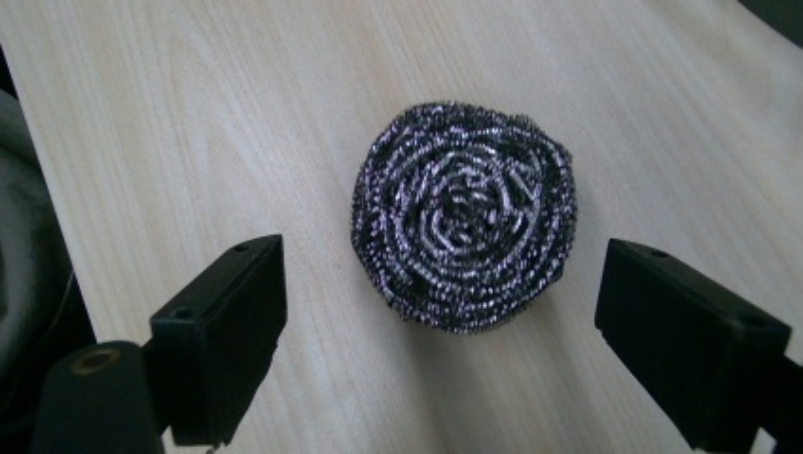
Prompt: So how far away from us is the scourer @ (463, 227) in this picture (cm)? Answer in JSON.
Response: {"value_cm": 9.6}

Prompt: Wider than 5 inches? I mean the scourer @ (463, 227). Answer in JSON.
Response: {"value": false}

